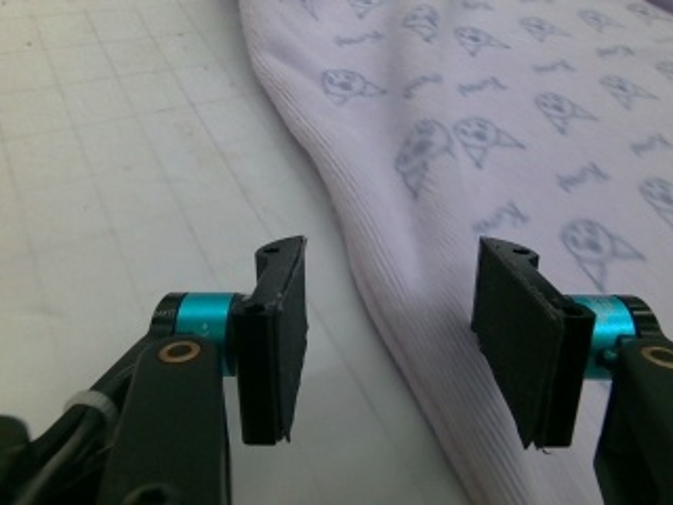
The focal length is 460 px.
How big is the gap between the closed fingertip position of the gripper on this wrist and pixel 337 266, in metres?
0.026

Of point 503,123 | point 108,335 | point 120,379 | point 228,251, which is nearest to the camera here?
point 120,379

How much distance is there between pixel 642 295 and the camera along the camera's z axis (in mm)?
147

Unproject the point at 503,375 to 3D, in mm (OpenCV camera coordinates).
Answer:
(32, 24, 86)

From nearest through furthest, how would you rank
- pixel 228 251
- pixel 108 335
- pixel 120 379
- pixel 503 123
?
pixel 120 379 → pixel 108 335 → pixel 228 251 → pixel 503 123

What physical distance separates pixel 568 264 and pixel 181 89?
0.495 ft

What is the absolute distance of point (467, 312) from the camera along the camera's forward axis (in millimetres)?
108

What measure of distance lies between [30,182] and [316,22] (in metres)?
0.136

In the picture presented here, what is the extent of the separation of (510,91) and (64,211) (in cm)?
18.5

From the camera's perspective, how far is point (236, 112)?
168 millimetres

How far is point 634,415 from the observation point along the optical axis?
6.0cm

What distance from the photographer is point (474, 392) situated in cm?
9.4

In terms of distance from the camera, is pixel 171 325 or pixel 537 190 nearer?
pixel 171 325

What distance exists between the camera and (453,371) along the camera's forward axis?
96 mm

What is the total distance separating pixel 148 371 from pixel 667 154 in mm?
232

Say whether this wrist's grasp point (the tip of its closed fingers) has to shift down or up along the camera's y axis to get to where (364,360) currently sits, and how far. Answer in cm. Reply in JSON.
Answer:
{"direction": "down", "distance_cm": 2.2}

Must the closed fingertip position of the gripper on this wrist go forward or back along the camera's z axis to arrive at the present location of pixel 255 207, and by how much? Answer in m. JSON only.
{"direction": "forward", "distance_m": 0.030}

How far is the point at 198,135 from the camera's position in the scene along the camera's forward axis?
15.7 cm

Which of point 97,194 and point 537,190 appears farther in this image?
point 537,190

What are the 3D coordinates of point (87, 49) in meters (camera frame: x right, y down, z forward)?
(-0.095, -0.078, 0.175)

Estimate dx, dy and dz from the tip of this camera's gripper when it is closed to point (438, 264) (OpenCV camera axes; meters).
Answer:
(0.014, -0.003, 0.009)

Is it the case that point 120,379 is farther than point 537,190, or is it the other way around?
point 537,190

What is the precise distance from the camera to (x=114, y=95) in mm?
162

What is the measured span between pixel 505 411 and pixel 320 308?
0.053 m

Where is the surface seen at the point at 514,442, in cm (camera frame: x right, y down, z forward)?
(3.6, 3.8, 9.0)

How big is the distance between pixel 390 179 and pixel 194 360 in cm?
10.3

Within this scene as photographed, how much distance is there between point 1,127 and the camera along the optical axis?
0.143m
